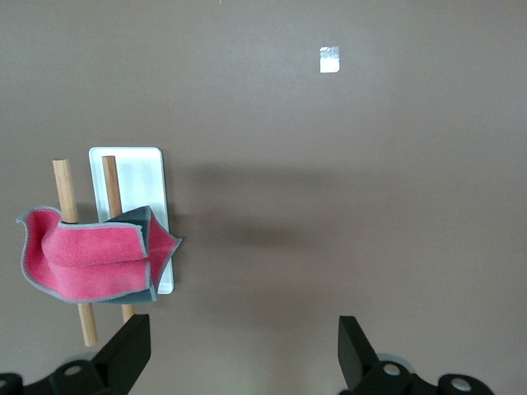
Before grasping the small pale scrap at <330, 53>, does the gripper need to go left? No
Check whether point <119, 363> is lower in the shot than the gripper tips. Yes
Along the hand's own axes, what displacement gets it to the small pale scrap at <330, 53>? 9.7 centimeters right, 23.7 centimeters up and 28.7 centimeters forward
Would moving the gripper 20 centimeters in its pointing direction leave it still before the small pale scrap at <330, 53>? Yes
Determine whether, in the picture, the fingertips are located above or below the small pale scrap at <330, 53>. Below
